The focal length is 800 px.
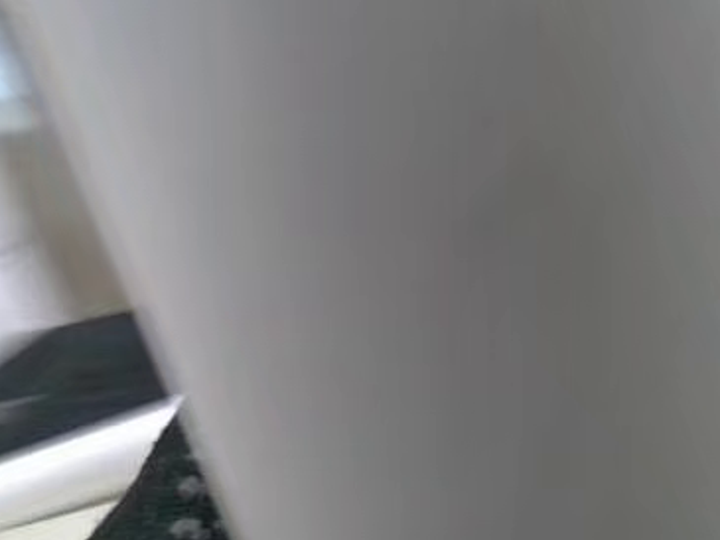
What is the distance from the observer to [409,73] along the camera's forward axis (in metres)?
0.048

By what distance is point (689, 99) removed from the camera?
0.160ft

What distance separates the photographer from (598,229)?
5.1 cm

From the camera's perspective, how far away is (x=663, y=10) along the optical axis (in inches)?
1.87

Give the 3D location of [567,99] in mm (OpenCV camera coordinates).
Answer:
(13, -10, 49)

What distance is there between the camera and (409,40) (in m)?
0.048

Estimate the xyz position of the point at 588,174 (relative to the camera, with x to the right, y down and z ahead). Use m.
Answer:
(0.015, -0.006, 0.050)

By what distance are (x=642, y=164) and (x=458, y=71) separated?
13mm

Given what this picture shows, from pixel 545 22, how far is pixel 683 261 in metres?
0.018

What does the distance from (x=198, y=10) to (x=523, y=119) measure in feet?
0.068

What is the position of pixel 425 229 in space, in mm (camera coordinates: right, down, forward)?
(4, -3, 51)

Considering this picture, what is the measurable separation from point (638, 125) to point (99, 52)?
34mm

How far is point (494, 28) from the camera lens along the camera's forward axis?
4.8cm

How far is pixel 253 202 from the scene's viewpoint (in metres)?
0.052

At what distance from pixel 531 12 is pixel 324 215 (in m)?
0.018

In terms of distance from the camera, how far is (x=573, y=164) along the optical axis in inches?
1.95

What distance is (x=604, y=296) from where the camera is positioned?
0.170 ft
